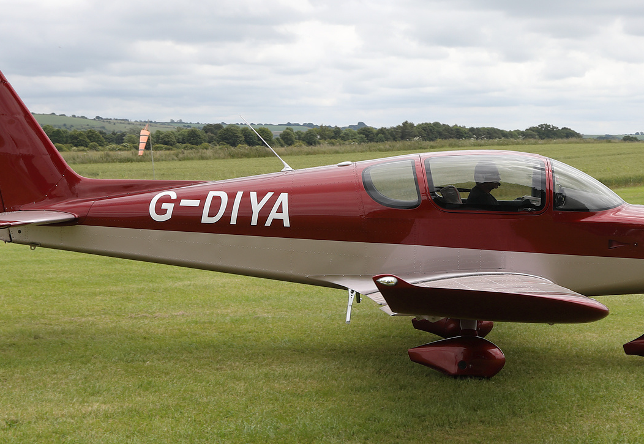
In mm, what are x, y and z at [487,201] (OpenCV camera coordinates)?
(1722, -213, 6064)

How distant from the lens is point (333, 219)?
249 inches

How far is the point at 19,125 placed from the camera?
289 inches

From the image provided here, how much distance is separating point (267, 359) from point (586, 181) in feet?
13.2

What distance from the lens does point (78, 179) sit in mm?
7454

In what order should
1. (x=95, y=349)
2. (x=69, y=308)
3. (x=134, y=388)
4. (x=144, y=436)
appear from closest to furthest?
(x=144, y=436) → (x=134, y=388) → (x=95, y=349) → (x=69, y=308)

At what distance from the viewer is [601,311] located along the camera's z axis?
3.93 meters

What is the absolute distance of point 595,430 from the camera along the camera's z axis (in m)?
4.76

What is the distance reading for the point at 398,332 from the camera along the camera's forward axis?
25.9ft

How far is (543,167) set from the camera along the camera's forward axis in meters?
6.13

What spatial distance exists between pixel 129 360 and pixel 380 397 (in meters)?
2.93

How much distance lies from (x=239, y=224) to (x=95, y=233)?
1748 millimetres

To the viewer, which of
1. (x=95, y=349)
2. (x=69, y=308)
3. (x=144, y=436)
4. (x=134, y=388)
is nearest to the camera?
(x=144, y=436)

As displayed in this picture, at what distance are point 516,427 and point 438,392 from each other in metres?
0.90

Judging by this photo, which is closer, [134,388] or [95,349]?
[134,388]

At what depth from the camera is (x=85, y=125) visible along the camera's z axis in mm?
73839

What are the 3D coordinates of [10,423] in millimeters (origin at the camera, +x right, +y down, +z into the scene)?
(-2585, 1677, 5054)

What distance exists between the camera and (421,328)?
7664mm

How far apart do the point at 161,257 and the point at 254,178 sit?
4.57 ft

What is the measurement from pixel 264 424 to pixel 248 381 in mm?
1075

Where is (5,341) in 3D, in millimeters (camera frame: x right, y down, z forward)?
(-3875, 1468, 7466)

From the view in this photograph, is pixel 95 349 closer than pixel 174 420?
No

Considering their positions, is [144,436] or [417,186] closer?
[144,436]
